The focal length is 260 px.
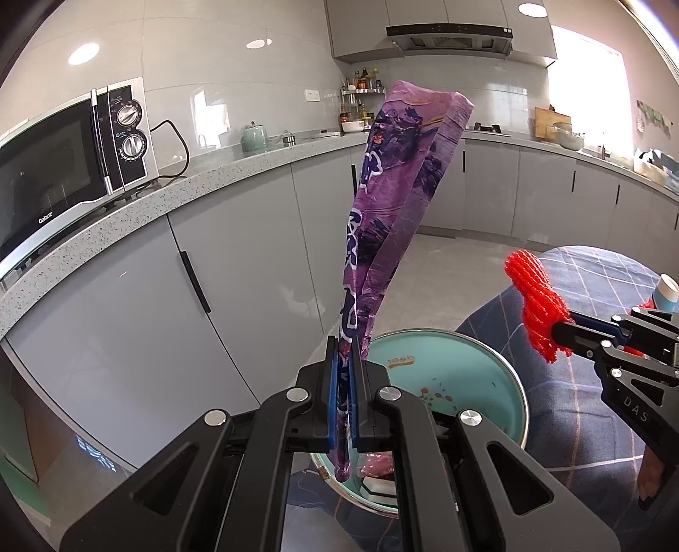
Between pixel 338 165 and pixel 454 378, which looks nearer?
pixel 454 378

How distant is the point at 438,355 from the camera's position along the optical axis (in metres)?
0.317

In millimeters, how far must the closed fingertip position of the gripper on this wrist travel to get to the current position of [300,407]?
59

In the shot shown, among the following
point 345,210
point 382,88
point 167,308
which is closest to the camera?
point 167,308

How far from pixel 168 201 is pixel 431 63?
233.9cm

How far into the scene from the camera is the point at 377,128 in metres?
0.104

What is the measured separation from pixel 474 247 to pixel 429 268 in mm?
466

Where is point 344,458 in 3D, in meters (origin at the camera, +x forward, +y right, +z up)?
(0.103, 0.003, -0.085)

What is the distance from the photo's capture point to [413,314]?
1215 millimetres

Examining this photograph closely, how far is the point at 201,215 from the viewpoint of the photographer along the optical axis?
47.0 centimetres

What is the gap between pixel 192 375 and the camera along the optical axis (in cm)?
50.1

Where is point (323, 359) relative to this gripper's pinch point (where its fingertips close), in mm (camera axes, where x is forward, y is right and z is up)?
(883, -65, -284)

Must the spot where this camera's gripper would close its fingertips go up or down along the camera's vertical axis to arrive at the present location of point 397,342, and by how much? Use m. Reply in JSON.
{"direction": "down", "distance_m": 0.045}

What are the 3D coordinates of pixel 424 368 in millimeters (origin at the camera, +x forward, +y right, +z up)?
(338, 119, -125)

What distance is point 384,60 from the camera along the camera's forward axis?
1699mm

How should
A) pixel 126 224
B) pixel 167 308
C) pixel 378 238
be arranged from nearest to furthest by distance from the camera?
pixel 378 238
pixel 126 224
pixel 167 308

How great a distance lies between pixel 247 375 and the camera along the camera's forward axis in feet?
2.223

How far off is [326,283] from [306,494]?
0.757m

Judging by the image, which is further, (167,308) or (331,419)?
(167,308)

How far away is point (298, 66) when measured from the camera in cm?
132.8

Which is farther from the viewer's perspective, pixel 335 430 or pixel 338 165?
pixel 338 165

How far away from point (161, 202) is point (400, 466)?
48.4 centimetres

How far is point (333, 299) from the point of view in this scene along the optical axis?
1087 millimetres

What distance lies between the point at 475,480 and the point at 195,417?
67.5 centimetres

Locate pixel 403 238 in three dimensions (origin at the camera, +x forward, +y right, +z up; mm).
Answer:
(116, 29, 18)

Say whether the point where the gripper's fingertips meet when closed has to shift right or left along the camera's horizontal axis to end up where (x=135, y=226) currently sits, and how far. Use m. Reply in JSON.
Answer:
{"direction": "left", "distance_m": 0.335}

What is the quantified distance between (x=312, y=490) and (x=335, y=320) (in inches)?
32.48
